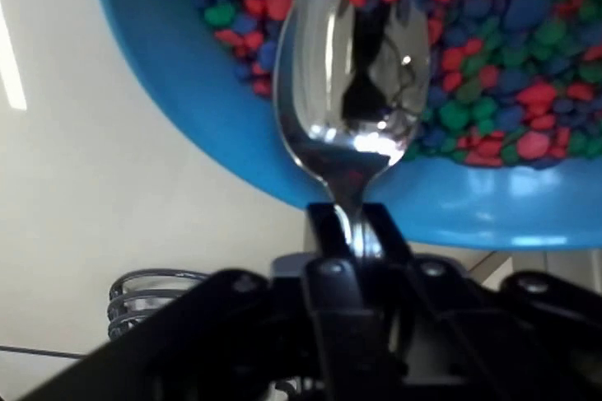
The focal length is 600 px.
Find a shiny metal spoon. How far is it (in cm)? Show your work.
Pixel: (352, 54)
Edges: (275, 110), (413, 136)
Size in the image = √((413 - 275)² + (136 - 110)²) = 140 px
Physical size ≈ 3.7 cm
Distance from the camera = focal length · physical size / size in the image = 600 · 3.7 / 140 = 15.9 cm
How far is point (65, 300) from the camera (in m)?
0.542
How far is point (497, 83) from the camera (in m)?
0.164
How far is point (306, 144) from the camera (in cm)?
16.2
